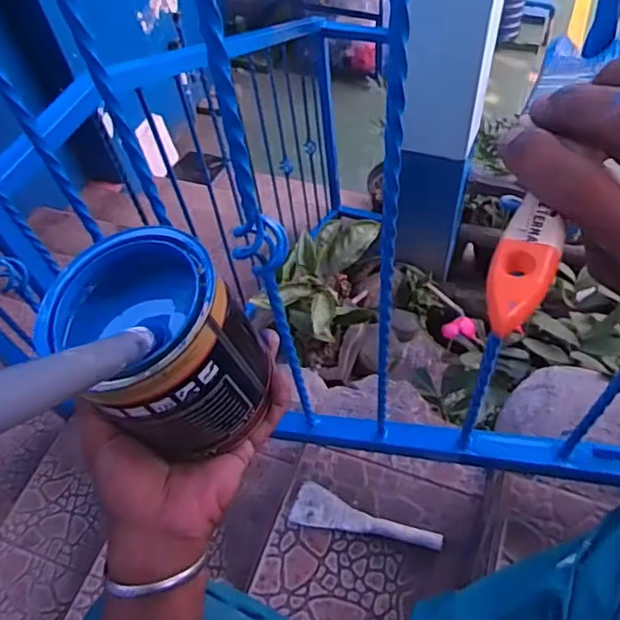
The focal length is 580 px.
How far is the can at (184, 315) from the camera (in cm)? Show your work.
Edges: (72, 260), (254, 428)
Physical size parallel to the image plane ≈ 15.9 cm
Apparent size = √((254 - 72)² + (428 - 260)²) = 248 px
Distance from the camera = focal length × physical size / apparent size = 580 × 15.9 / 248 = 37.2 cm
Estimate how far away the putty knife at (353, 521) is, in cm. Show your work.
Edges: (291, 507), (442, 535)
Physical size parallel to the image plane ≈ 24.2 cm
Apparent size = √((442 - 291)² + (535 - 507)²) = 154 px
Distance from the camera = focal length × physical size / apparent size = 580 × 24.2 / 154 = 91.1 cm
